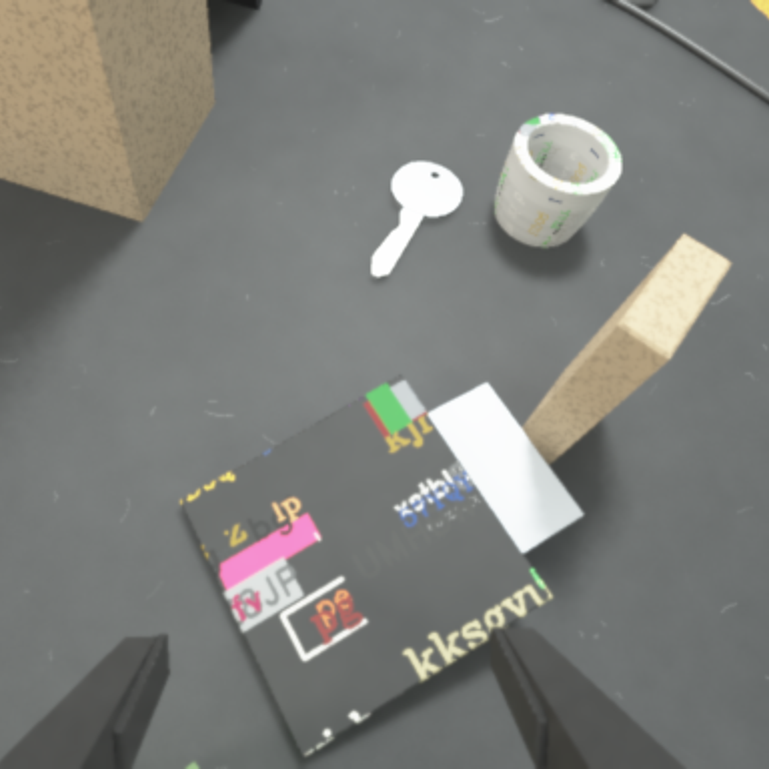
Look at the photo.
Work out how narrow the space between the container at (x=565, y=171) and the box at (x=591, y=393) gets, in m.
0.049
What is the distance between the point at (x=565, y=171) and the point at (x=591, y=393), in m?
0.116
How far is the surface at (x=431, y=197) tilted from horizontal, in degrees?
0
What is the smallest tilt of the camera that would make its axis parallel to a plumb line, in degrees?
29
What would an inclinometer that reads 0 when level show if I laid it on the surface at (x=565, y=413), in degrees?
90
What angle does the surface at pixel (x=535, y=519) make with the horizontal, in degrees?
0
